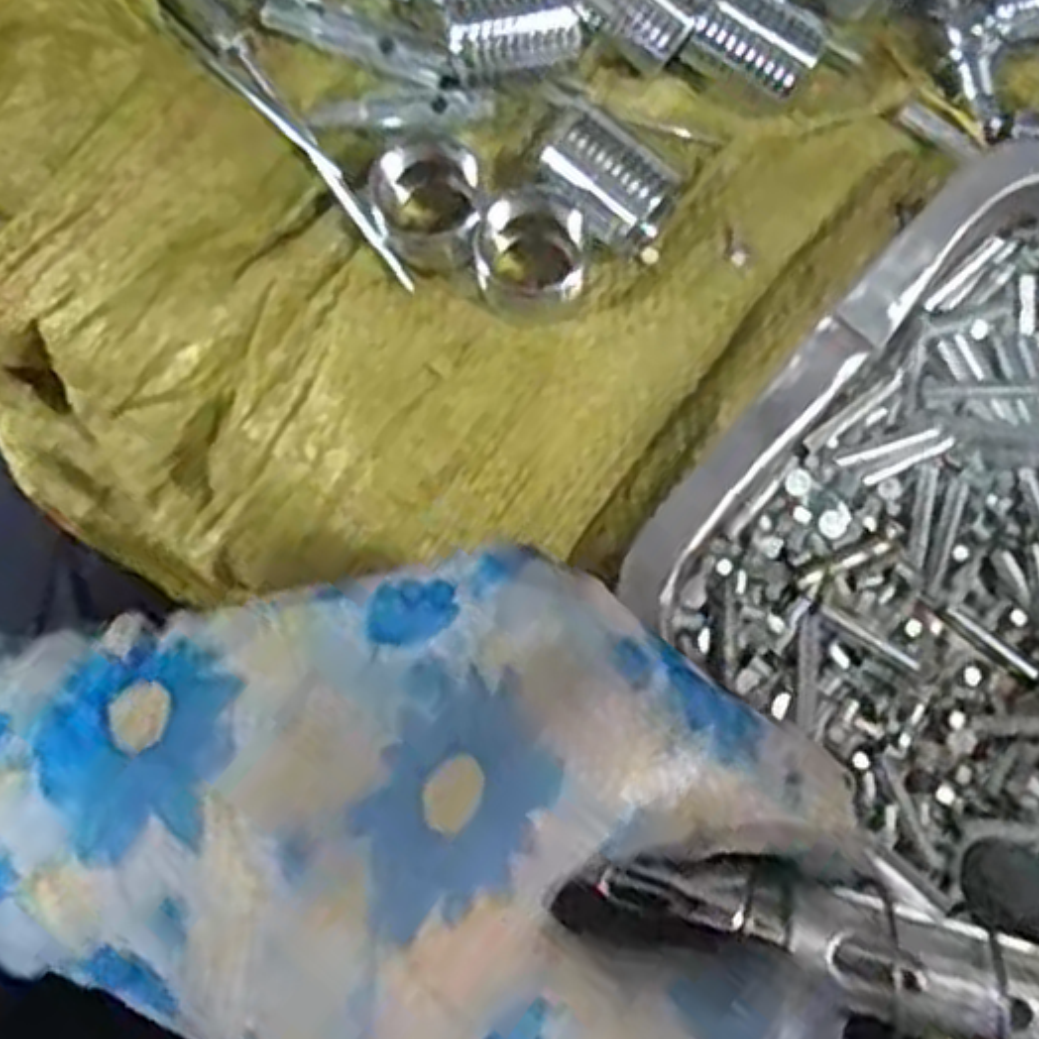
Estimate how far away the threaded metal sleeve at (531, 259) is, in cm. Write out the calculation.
Edges: (531, 186), (531, 317)
Real size ≈ 3.4 cm
Size in the image = 317 - 186 = 131 px
Focal length ≈ 1350 px
Depth = focal length · real size / size in the image = 1350 · 3.4 / 131 = 35.0 cm
